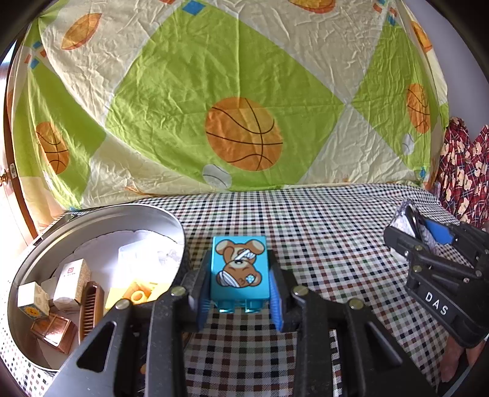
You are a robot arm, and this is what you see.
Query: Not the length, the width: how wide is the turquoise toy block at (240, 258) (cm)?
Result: 3.0 centimetres
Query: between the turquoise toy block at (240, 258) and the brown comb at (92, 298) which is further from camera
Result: The brown comb
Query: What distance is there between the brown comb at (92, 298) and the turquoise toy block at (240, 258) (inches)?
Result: 7.4 inches
